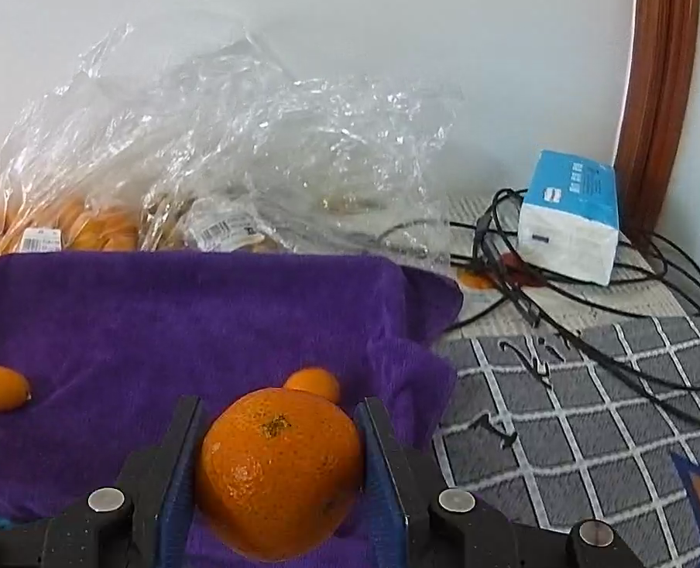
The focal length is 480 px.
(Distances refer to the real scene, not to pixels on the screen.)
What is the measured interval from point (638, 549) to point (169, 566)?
0.807ft

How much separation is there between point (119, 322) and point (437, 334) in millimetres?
228

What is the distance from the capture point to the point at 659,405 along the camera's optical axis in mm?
273

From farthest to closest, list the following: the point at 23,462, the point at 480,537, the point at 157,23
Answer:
the point at 157,23, the point at 23,462, the point at 480,537

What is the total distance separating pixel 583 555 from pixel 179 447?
80mm

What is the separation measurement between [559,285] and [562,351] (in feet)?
0.27

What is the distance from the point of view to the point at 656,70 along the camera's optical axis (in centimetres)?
40.3

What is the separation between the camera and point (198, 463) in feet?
0.30

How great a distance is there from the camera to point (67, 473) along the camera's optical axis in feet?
0.72

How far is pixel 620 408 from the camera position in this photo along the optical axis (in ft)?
0.89

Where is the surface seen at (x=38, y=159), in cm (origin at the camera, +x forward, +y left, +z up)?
(37.1, 29.1, 12.1)

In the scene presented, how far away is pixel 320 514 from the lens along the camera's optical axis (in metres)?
0.09

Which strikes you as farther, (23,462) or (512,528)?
(23,462)

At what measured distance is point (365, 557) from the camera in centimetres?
17.6

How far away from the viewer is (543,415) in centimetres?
26.8

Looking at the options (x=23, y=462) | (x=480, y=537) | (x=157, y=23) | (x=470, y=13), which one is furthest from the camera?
(x=470, y=13)

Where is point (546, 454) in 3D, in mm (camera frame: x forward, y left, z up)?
(246, -115, -96)

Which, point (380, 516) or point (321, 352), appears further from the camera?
point (321, 352)

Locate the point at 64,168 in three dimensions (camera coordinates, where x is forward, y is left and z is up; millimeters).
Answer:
(379, 263, 111)

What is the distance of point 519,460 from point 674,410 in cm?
13.7

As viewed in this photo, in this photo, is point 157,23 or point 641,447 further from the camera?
point 157,23

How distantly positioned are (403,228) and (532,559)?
34.9 cm

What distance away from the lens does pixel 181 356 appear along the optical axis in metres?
0.30
